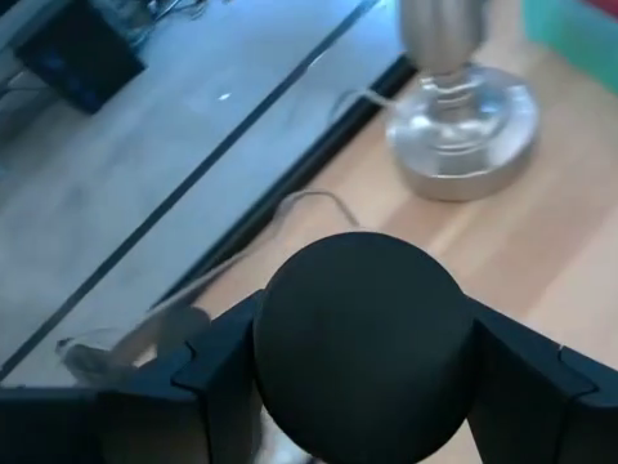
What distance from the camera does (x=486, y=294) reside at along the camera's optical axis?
319 mm

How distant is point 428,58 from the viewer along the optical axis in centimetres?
29.2

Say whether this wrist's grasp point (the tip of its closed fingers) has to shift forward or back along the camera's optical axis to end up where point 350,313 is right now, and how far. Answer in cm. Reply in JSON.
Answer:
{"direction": "back", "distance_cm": 2.6}

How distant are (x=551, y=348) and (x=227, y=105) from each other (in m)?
2.11

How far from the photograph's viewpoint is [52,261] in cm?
201.0

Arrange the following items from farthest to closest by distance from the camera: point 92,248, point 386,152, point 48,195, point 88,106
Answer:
point 88,106 > point 48,195 > point 92,248 > point 386,152

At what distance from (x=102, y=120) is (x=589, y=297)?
8.822ft

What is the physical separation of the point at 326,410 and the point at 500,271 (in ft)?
0.94

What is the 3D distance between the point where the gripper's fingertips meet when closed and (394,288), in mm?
25

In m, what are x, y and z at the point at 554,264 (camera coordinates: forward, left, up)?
(0.309, -0.186, -0.025)

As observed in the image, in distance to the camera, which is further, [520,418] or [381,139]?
[381,139]

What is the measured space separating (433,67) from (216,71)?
214.1 cm

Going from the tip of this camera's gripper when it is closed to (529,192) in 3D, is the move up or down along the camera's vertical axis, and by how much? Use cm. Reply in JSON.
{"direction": "up", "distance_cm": 5.3}

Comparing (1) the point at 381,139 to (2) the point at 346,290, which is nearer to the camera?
(2) the point at 346,290

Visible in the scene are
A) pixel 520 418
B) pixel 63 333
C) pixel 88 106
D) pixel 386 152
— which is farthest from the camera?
pixel 88 106

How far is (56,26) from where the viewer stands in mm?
2199

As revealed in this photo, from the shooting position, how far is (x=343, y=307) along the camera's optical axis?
8.4cm

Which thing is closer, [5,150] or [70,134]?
[70,134]

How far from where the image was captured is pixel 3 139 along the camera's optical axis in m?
2.88

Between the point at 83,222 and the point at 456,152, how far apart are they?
6.916 ft

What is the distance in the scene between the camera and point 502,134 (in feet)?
1.11

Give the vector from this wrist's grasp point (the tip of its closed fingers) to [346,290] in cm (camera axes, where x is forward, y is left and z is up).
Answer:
(-2.4, 0.5, 0.8)

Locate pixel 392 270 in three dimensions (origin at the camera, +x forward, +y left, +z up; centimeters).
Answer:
(8.8, -1.8, -0.8)

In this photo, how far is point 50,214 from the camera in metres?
2.21

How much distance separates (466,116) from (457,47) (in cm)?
7.2

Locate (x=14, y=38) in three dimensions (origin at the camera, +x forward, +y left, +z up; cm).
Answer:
(222.9, 155.8, 102.6)

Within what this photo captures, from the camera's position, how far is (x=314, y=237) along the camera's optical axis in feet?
1.34
